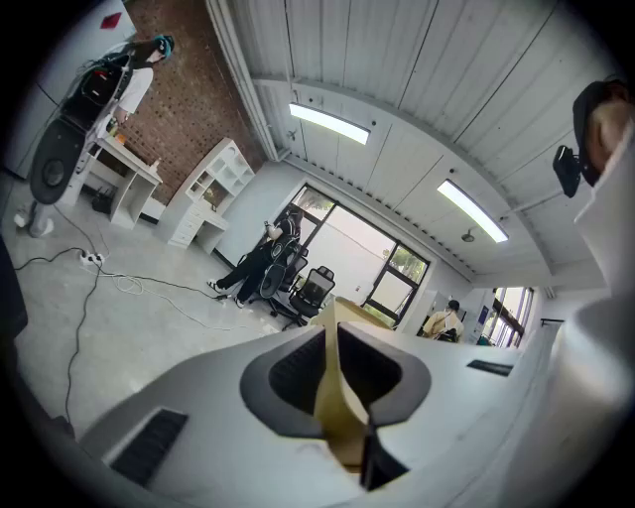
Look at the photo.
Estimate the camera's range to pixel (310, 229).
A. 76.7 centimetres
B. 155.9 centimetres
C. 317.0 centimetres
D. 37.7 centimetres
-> C
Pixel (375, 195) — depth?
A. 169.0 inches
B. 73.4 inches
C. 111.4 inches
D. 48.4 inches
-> C
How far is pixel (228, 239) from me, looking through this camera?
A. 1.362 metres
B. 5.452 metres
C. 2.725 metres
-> C
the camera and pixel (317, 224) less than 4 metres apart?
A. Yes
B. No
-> A
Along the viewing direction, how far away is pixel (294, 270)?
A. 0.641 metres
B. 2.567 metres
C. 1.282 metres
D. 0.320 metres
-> B
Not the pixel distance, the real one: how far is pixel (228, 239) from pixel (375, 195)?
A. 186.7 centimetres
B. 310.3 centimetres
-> B
